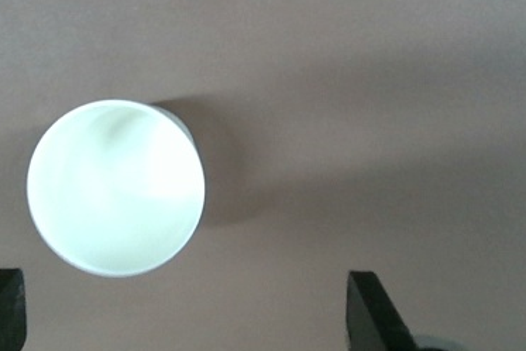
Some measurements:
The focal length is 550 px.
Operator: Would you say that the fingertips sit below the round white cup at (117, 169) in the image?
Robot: yes
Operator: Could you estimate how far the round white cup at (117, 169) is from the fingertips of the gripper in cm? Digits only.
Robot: 16.1
